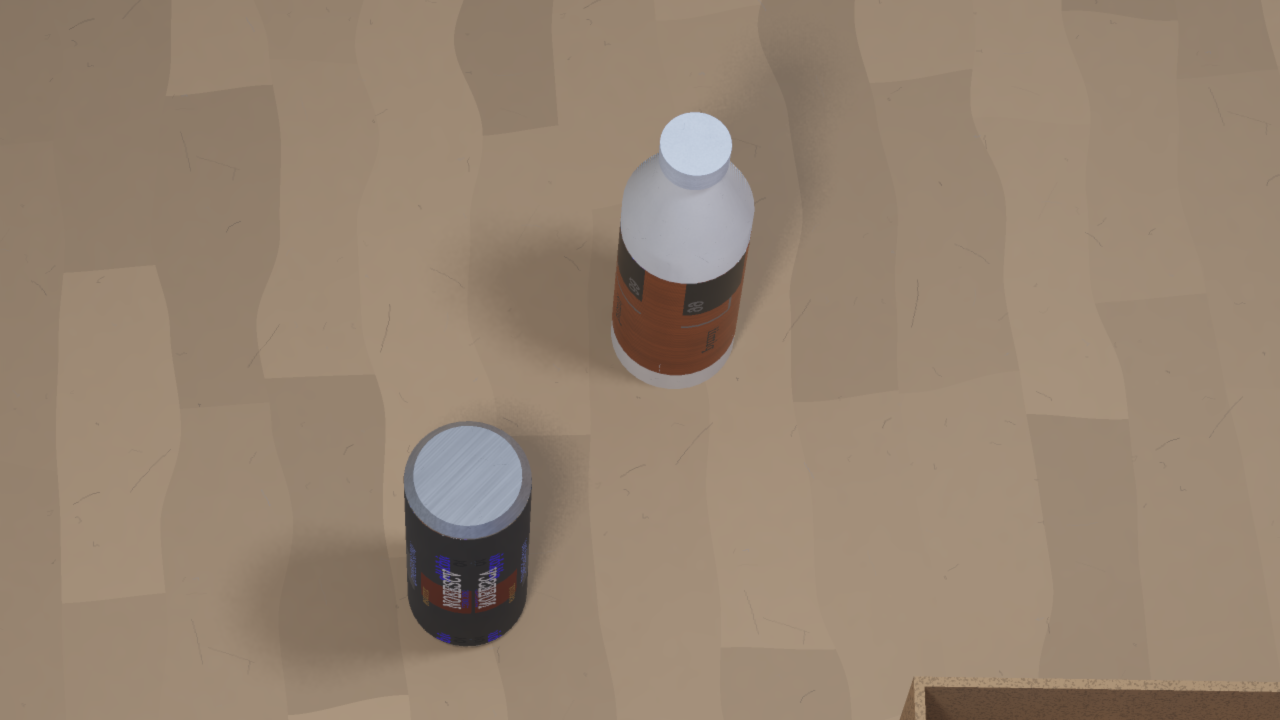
**Question:** I want the one farther from the camera, the can at (467, 532) or the spot at (1204, 237). Answer in a sentence.
**Answer:** Between the spot at (1204, 237) and the can at (467, 532), the one that lies farther from the camera is the spot at (1204, 237).

**Question:** please estimate depth for the bottle at (681, 256)
Answer in a sentence.
**Answer:** The camera depth at the bottle at (681, 256) is 1.54 m.

**Question:** Using depth, how far is the can at (467, 532) from the bottle at (681, 256)? Answer in a sentence.
**Answer:** Measured point to point, the can at (467, 532) and the bottle at (681, 256) are 0.16 m apart.

**Question:** From where this photo was taken, how far away is the spot at (697, 45)? Answer in a sentence.
**Answer:** The z-distance from the camera to the spot at (697, 45) is 1.73 m.

**Question:** How far back from the lens is the spot at (660, 425)? Answer in a sentence.
**Answer:** Looking through the camera, the spot at (660, 425) is about 1.65 m away.

**Question:** How far are the spot at (1270, 691) and the spot at (1055, 545) from each other? Answer in a sentence.
**Answer:** distance from the spot at (1270, 691) to the spot at (1055, 545) is roughly 0.14 m

**Question:** What's the range from the camera to the spot at (170, 609)? Answer in a sentence.
**Answer:** From where the picture was taken, the spot at (170, 609) is about 1.60 m away.

